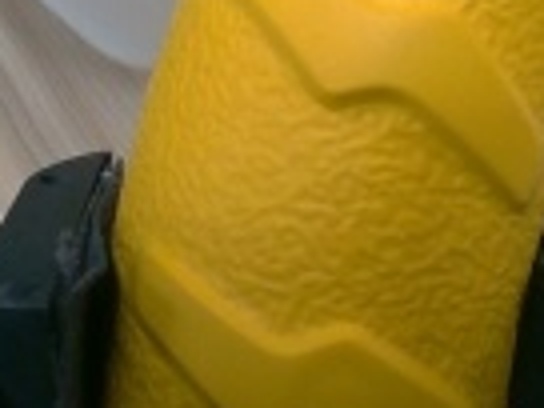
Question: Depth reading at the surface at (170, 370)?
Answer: 76mm

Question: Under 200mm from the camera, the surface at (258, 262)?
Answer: Yes

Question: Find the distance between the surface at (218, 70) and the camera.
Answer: 71mm

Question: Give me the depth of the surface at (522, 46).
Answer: 67mm

